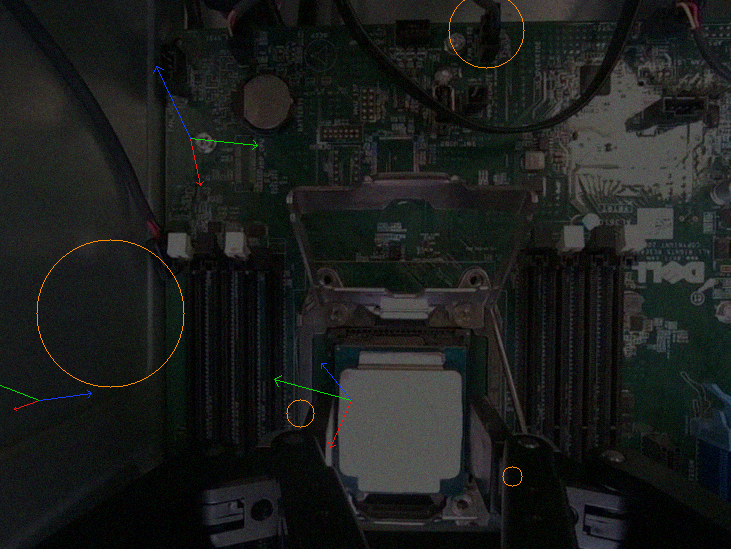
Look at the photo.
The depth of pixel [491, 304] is 15.7 centimetres.
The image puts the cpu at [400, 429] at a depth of 14.1 centimetres.
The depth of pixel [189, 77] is 17.2 centimetres.
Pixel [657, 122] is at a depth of 16.3 centimetres.
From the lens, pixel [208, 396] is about 17.3 centimetres away.
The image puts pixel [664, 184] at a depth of 16.5 centimetres.
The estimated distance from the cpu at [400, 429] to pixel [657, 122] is 14.4 centimetres.
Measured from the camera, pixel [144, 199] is 15.7 centimetres away.
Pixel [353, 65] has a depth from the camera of 16.9 centimetres.
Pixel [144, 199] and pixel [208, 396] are 7.7 centimetres apart.
